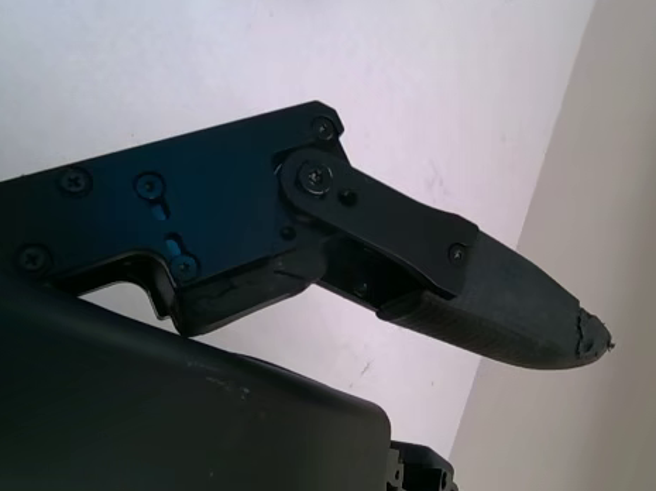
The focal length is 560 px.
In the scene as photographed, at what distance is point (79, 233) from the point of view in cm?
7.1

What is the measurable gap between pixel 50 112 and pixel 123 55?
35 millimetres

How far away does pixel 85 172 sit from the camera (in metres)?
0.072

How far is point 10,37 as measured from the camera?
0.172 metres

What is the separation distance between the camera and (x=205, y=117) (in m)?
0.228

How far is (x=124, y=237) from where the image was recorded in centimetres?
7.2

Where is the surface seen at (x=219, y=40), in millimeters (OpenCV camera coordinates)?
(-44, -84, 232)

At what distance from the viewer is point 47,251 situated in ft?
0.226

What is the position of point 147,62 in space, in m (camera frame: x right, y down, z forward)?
(-0.065, -0.066, 0.207)

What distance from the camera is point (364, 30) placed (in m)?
0.303

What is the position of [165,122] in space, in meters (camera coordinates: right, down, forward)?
(-0.061, -0.046, 0.214)

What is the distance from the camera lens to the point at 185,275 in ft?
0.244

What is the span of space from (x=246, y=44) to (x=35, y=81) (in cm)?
9.3

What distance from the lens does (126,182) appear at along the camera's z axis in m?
0.074

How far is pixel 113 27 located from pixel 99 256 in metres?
0.154

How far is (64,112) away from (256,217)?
5.32 inches
